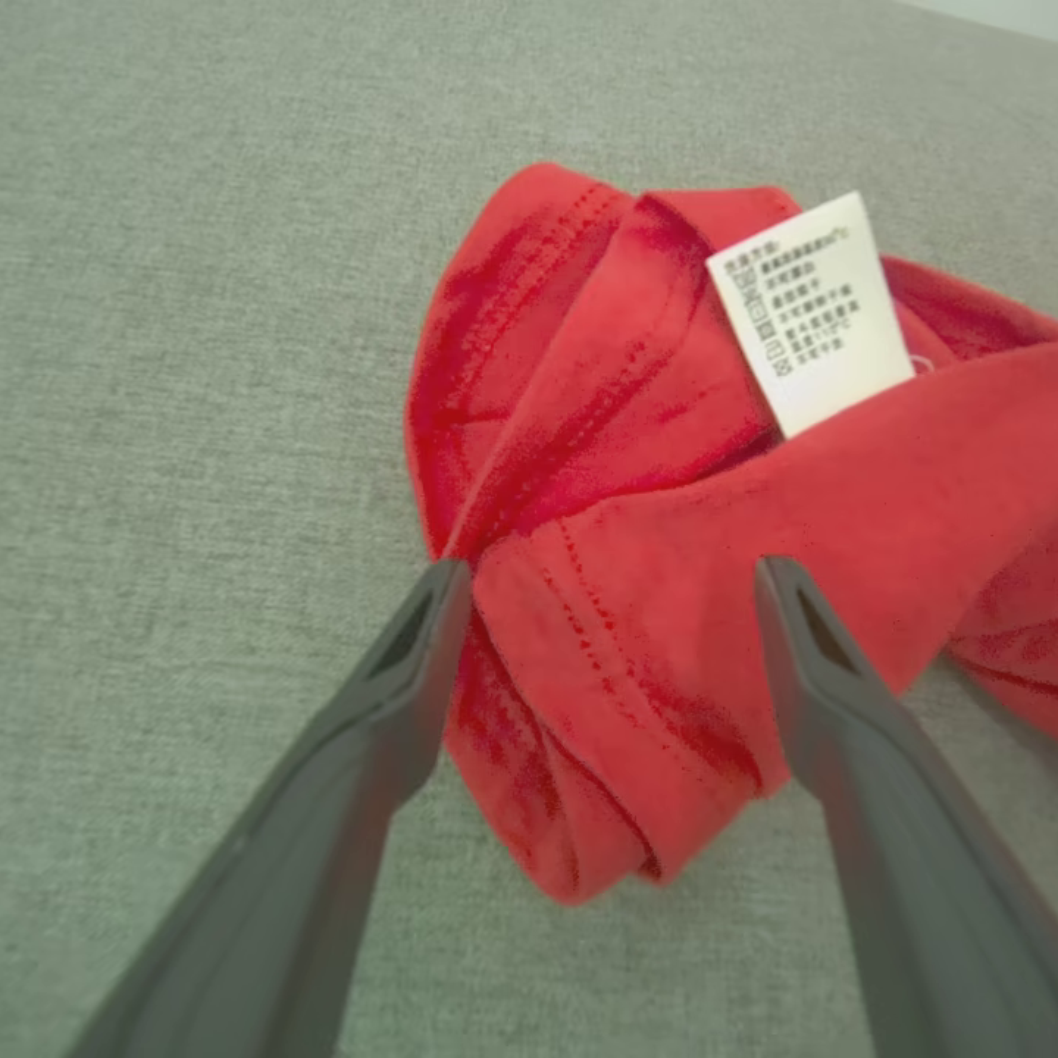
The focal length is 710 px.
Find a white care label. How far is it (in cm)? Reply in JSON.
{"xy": [810, 310], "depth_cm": 11.8}
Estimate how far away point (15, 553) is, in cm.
12.5
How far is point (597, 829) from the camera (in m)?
0.110
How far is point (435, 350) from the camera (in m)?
0.136
